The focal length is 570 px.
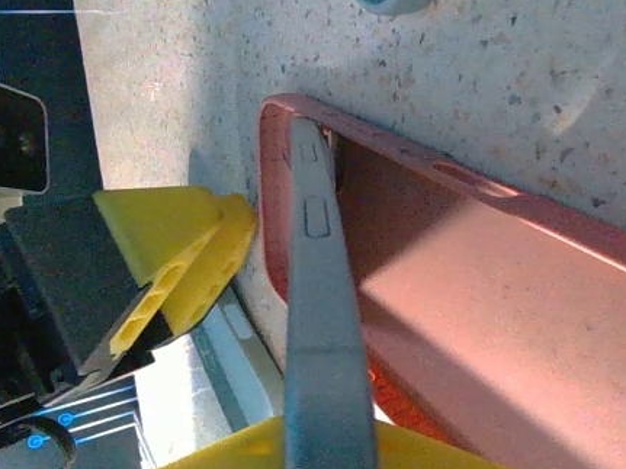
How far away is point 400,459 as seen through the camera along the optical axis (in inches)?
2.92

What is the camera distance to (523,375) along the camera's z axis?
0.392ft

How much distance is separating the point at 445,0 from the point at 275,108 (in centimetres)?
7.2

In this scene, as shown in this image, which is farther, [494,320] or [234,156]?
[234,156]

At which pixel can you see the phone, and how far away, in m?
(327, 360), 0.064 m

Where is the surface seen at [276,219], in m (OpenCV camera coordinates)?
(-0.013, -0.005, 0.206)

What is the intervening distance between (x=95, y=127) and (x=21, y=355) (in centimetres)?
48.1

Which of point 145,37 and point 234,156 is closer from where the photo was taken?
point 234,156

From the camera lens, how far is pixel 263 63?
0.691ft

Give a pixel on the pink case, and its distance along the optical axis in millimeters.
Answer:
[538,346], 115 millimeters

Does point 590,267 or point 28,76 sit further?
point 28,76

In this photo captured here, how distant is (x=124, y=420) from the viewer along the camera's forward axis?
780mm

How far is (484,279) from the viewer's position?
0.125 metres

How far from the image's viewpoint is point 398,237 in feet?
0.491

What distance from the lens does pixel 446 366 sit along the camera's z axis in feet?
0.468

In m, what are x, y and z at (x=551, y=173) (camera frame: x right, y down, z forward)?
(0.045, -0.012, 0.106)

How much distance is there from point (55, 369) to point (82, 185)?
1.856 ft

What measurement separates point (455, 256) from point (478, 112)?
3.3 centimetres

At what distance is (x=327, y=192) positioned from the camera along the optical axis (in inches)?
4.04
